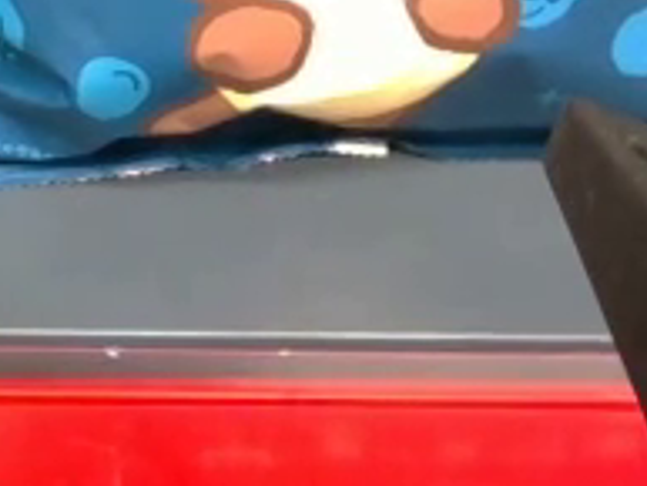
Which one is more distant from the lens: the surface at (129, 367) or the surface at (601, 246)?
surface at (129, 367)
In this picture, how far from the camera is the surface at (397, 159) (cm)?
27.2
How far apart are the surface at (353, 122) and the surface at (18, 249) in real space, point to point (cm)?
7.8
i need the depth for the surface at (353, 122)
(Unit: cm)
24.6
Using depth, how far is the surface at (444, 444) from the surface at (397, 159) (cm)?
7.4
